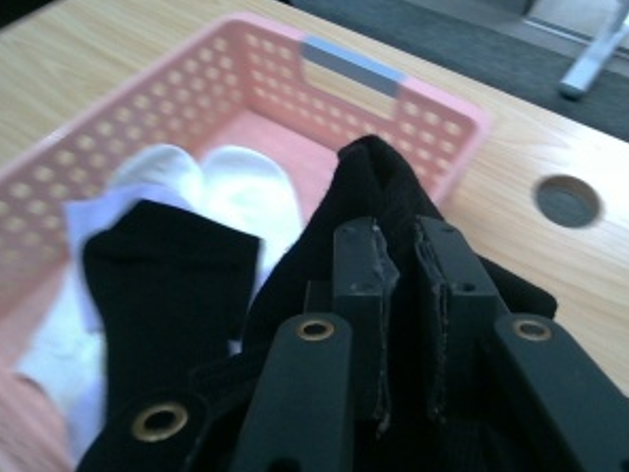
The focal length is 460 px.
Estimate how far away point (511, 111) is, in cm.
39.4
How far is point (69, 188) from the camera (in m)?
0.285
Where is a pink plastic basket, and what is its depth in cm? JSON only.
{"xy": [260, 88], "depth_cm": 36.9}
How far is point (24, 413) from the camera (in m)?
0.258
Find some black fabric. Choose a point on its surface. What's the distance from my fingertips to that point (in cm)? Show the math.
Where the fingertips would meet: pixel (390, 256), depth ~ 11.2 cm
Black fabric: pixel (168, 264), depth ~ 27.4 cm
Forward = object depth - fingertip depth = 27.4 - 11.2 = 16.2 cm
Right of the fingertips ~ -11.9 cm
Down from the fingertips ~ 1.5 cm
Straight-line distance = sqrt(forward**2 + right**2 + down**2) = sqrt(16.2**2 + (-11.9)**2 + 1.5**2) = 20.2 cm
